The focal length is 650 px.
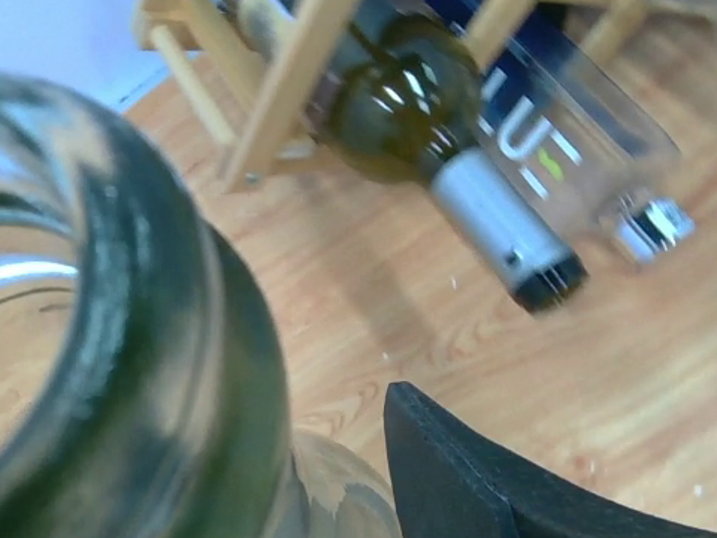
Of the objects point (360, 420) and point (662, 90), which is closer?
point (360, 420)

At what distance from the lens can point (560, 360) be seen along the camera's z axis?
1.320 ft

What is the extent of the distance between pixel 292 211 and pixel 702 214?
25.8cm

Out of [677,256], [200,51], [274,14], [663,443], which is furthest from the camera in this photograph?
[677,256]

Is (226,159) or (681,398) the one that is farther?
(681,398)

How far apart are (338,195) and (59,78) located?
0.831 feet

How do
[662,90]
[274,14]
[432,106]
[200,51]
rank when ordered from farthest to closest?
[662,90] → [200,51] → [274,14] → [432,106]

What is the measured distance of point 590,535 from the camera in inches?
2.53

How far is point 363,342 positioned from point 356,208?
0.098 m

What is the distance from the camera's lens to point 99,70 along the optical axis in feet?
1.723

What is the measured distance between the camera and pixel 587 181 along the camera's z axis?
0.342m

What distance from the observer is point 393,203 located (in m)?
0.461

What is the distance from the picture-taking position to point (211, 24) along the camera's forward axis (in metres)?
0.344

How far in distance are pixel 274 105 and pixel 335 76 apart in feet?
0.101

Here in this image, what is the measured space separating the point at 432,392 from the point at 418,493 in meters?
0.298

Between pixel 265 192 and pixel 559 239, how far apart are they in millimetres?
271

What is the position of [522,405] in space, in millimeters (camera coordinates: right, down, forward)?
(96, 82, 397)

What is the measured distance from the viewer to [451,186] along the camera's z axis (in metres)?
0.278

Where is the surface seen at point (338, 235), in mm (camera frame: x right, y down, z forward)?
(-16, -23, 460)

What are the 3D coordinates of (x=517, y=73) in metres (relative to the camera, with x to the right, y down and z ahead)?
(0.081, -0.102, 0.359)

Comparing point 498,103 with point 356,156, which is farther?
point 498,103

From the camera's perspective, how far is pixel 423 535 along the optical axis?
0.369ft

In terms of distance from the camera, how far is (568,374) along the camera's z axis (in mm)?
399
